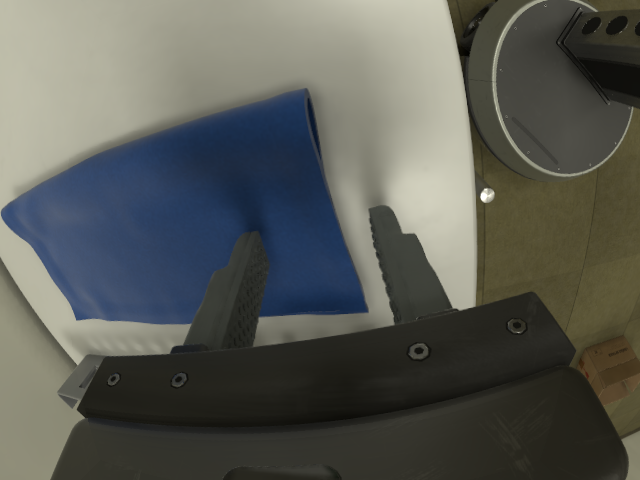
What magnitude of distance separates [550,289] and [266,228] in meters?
1.458

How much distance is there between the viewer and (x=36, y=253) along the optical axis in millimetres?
204

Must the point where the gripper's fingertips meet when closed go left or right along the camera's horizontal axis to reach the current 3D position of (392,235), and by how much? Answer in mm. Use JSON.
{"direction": "right", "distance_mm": 28}

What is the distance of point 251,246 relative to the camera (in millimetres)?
137

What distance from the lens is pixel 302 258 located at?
175 millimetres

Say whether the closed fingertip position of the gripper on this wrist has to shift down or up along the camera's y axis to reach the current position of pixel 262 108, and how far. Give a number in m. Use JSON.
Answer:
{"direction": "up", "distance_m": 0.055}

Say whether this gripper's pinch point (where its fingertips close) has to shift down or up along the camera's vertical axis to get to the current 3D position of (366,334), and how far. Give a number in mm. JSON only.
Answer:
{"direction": "down", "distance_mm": 20}

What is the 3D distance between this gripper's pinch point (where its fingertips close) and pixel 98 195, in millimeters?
135

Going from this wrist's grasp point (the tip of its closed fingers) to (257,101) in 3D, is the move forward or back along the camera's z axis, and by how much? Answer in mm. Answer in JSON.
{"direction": "back", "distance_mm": 18}

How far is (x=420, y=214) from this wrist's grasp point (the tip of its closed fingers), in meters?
0.056

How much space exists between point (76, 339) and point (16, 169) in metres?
0.201

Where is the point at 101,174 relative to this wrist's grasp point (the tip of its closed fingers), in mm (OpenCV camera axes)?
(-123, -36, 1)

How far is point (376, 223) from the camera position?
0.131 m

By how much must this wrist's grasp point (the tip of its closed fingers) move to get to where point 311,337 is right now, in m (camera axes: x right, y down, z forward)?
(-0.004, 0.069, 0.067)

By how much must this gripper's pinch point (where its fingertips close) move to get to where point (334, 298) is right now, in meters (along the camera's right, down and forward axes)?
(0.010, 0.035, 0.030)

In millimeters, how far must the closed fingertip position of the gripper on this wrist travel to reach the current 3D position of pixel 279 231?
25

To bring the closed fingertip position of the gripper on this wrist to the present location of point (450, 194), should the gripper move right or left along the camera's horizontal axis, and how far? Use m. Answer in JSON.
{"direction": "right", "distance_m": 0.068}

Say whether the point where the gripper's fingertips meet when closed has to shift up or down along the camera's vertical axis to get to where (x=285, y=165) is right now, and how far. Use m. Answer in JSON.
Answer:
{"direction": "up", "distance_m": 0.032}

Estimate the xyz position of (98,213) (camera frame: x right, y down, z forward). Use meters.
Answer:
(-0.142, -0.017, 0.175)

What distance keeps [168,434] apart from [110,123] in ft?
0.576
